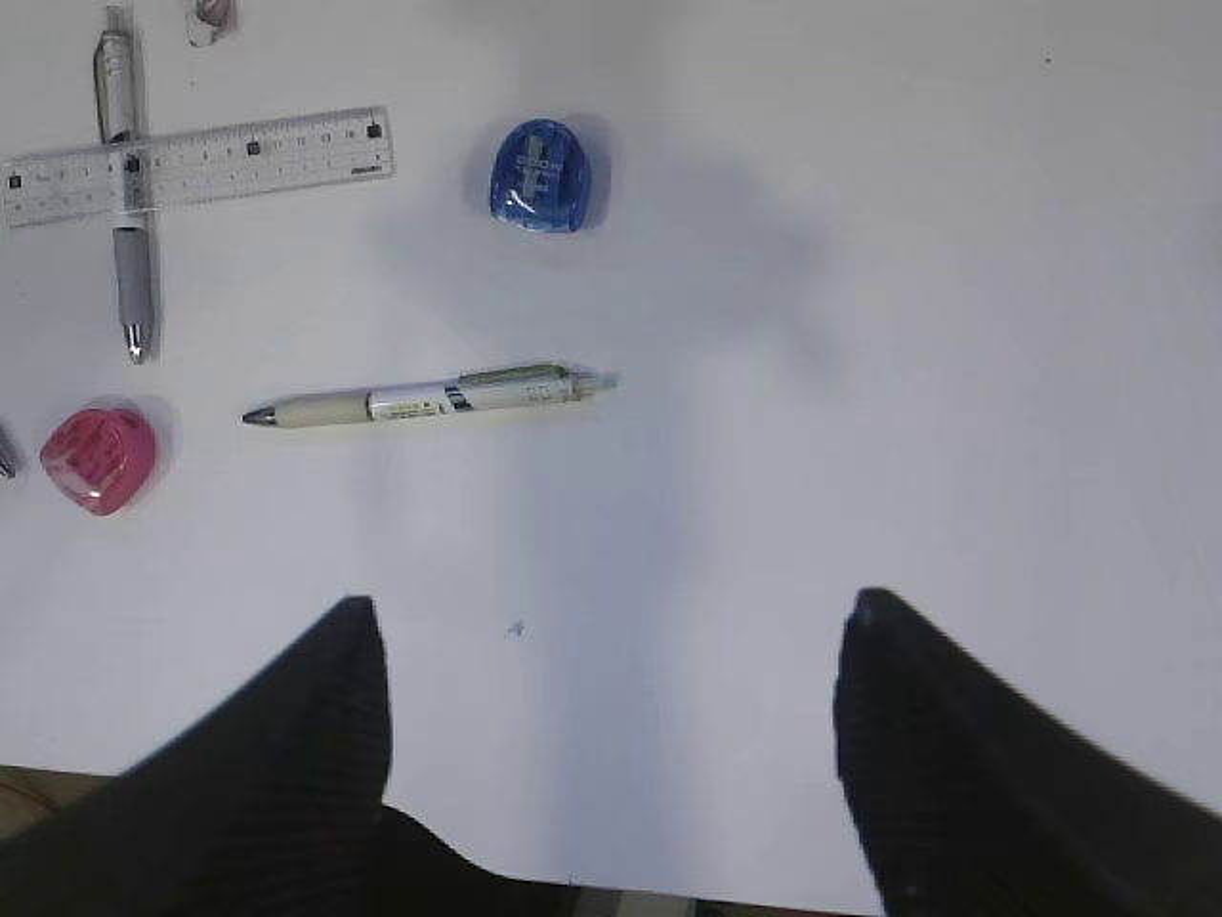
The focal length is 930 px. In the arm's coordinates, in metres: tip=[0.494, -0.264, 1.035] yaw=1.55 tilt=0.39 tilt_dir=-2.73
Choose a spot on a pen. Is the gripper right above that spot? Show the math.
Pen: pixel (545, 383)
Where the gripper would land: (698, 441)
Error right in the picture ~ -0.059 m
Error up in the picture ~ 0.023 m
Picture right, in the arm's axes = (cos(yaw), sin(yaw)) = (cos(1.55), sin(1.55)) = (0.021, 1.000)
Picture up, in the arm's axes = (-sin(yaw), cos(yaw)) = (-1.000, 0.021)
Move = error right * picture right + error up * picture up = -0.059 * (0.021, 1.000) + 0.023 * (-1.000, 0.021) = (-0.024, -0.059) m
New position = tip + move = (0.494, -0.264) + (-0.024, -0.059) = (0.470, -0.323) m
Distance to move = sqrt((-0.024)**2 + (-0.059)**2) = 0.064 m
Lined up (within 0.02 m)? 0.064 >= 0.02, so no
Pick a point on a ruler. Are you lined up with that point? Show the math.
Ruler: pixel (243, 161)
Where the gripper would land: (698, 441)
Error right in the picture ~ -0.189 m
Error up in the picture ~ 0.113 m
Picture right, in the arm's axes = (cos(yaw), sin(yaw)) = (cos(1.55), sin(1.55)) = (0.021, 1.000)
Picture up, in the arm's axes = (-sin(yaw), cos(yaw)) = (-1.000, 0.021)
Move = error right * picture right + error up * picture up = -0.189 * (0.021, 1.000) + 0.113 * (-1.000, 0.021) = (-0.117, -0.187) m
New position = tip + move = (0.494, -0.264) + (-0.117, -0.187) = (0.377, -0.451) m
Distance to move = sqrt((-0.117)**2 + (-0.187)**2) = 0.221 m
Lined up (within 0.02 m)? 0.221 >= 0.02, so no
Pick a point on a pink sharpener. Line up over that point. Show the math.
Pink sharpener: pixel (100, 457)
Where the gripper would land: (698, 441)
Error right in the picture ~ -0.239 m
Error up in the picture ~ -0.008 m
Picture right, in the arm's axes = (cos(yaw), sin(yaw)) = (cos(1.55), sin(1.55)) = (0.021, 1.000)
Picture up, in the arm's axes = (-sin(yaw), cos(yaw)) = (-1.000, 0.021)
Move = error right * picture right + error up * picture up = -0.239 * (0.021, 1.000) + (-0.008) * (-1.000, 0.021) = (0.003, -0.239) m
New position = tip + move = (0.494, -0.264) + (0.003, -0.239) = (0.497, -0.503) m
Distance to move = sqrt(0.003**2 + (-0.239)**2) = 0.239 m
Lined up to begin with (within 0.02 m)? 0.239 >= 0.02, so no
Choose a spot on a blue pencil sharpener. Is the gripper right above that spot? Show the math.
Blue pencil sharpener: pixel (541, 172)
Where the gripper would land: (698, 441)
Error right in the picture ~ -0.060 m
Error up in the picture ~ 0.102 m
Picture right, in the arm's axes = (cos(yaw), sin(yaw)) = (cos(1.55), sin(1.55)) = (0.021, 1.000)
Picture up, in the arm's axes = (-sin(yaw), cos(yaw)) = (-1.000, 0.021)
Move = error right * picture right + error up * picture up = -0.060 * (0.021, 1.000) + 0.102 * (-1.000, 0.021) = (-0.103, -0.058) m
New position = tip + move = (0.494, -0.264) + (-0.103, -0.058) = (0.391, -0.322) m
Distance to move = sqrt((-0.103)**2 + (-0.058)**2) = 0.118 m
Lined up (within 0.02 m)? 0.118 >= 0.02, so no
